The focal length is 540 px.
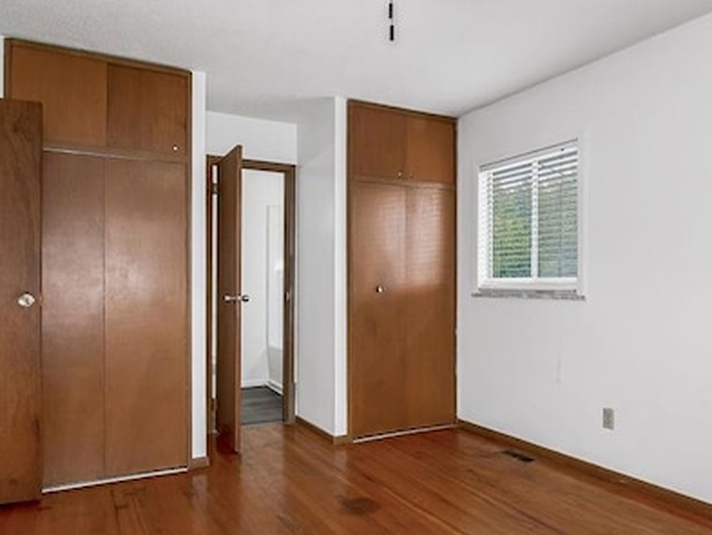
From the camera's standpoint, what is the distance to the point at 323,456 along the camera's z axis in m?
3.65

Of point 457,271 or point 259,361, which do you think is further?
point 259,361

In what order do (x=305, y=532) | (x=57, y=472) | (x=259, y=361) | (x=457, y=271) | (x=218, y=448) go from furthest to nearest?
(x=259, y=361)
(x=457, y=271)
(x=218, y=448)
(x=57, y=472)
(x=305, y=532)

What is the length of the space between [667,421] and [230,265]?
2.83 metres

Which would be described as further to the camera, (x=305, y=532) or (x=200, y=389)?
(x=200, y=389)

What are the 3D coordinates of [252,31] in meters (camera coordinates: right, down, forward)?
(-0.56, -1.26, 2.97)

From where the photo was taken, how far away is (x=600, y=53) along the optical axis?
3288 mm

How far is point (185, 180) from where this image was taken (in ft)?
11.2

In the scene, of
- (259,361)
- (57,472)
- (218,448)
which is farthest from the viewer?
(259,361)

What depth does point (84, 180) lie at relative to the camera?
10.3ft

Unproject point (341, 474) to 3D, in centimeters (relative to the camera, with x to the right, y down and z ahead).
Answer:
(-9, 127, 329)

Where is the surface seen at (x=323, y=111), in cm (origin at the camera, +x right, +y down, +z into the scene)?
(-25, -118, 419)

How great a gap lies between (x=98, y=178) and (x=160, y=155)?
387 mm

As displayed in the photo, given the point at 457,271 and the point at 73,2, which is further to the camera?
the point at 457,271

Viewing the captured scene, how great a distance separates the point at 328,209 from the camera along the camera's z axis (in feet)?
13.4

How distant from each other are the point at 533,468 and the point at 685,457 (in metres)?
0.87

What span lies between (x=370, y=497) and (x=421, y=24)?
2540 mm

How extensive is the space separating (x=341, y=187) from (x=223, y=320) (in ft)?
4.33

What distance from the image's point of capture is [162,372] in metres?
3.33

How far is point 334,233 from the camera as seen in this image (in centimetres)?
401

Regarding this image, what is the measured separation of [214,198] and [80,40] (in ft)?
5.07

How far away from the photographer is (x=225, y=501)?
2.87 metres

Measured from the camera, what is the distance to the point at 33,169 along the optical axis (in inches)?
112
